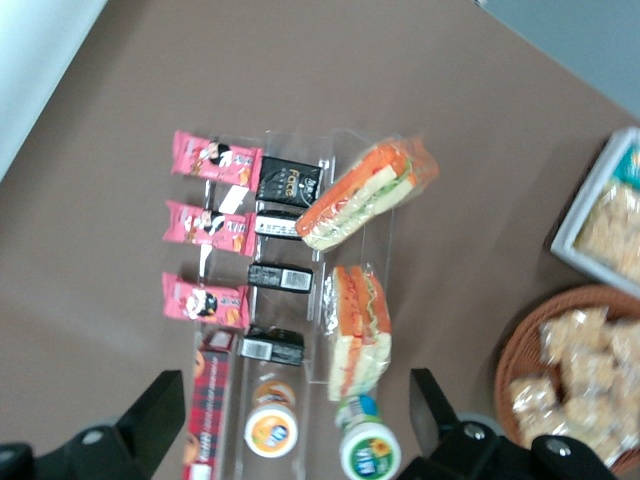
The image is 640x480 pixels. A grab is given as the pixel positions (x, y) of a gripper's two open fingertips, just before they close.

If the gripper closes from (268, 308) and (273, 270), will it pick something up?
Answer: No

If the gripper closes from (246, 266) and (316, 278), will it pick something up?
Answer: Yes

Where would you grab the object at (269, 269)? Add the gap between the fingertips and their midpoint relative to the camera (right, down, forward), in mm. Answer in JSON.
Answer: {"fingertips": [[277, 294], [284, 254]], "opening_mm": 50, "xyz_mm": [-52, 41, 464]}

